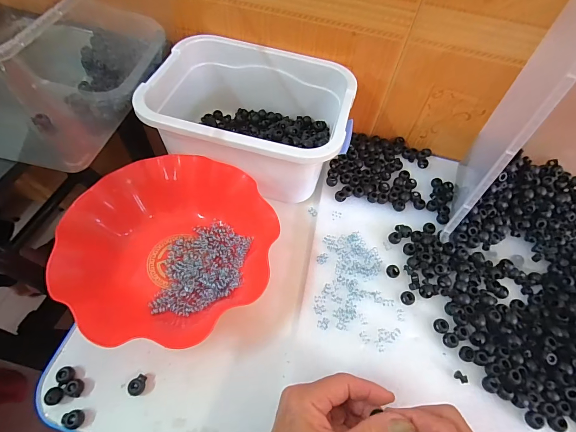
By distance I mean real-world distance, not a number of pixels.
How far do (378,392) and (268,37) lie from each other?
1.478ft

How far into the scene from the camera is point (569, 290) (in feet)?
1.273

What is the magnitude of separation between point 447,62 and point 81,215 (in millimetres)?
481

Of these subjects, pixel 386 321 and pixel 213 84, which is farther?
pixel 213 84

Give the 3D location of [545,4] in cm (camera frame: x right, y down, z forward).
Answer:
(27.2, -22.3, 34.5)

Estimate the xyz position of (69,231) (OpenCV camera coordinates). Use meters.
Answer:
(-0.234, 0.017, 0.350)

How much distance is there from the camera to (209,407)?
0.323m

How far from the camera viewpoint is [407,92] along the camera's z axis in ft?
1.536

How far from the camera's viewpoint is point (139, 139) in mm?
580

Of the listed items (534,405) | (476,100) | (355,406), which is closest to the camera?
(355,406)

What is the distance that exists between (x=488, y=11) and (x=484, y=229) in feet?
0.843

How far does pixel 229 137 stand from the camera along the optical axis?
0.361 metres

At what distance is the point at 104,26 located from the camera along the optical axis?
48.6 cm

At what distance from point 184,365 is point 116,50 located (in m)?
0.412

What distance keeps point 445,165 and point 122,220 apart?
468 millimetres

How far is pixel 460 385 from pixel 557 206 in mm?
288

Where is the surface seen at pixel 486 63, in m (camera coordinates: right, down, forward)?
(0.247, -0.190, 0.406)

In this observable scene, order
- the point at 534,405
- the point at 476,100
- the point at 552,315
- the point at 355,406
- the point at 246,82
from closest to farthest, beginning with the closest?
the point at 355,406
the point at 534,405
the point at 552,315
the point at 476,100
the point at 246,82

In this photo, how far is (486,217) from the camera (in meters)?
0.435

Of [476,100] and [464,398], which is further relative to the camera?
[476,100]

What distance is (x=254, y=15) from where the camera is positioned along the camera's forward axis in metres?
0.438

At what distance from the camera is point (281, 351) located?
1.164ft

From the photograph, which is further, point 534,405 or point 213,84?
point 213,84
